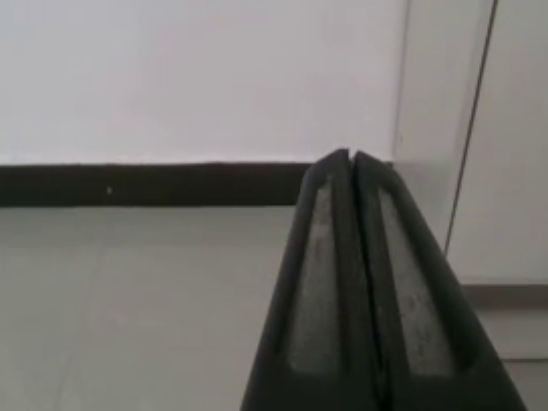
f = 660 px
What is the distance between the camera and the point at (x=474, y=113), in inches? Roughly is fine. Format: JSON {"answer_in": 21}
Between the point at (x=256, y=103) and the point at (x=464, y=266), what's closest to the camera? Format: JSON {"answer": "point at (x=464, y=266)"}
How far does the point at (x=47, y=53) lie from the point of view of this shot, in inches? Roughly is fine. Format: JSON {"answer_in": 32}
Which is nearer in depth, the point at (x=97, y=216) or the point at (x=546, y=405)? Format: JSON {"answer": "point at (x=546, y=405)"}
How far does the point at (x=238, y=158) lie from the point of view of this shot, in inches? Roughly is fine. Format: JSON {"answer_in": 36}
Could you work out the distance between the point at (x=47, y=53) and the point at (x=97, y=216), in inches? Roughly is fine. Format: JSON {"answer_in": 10}
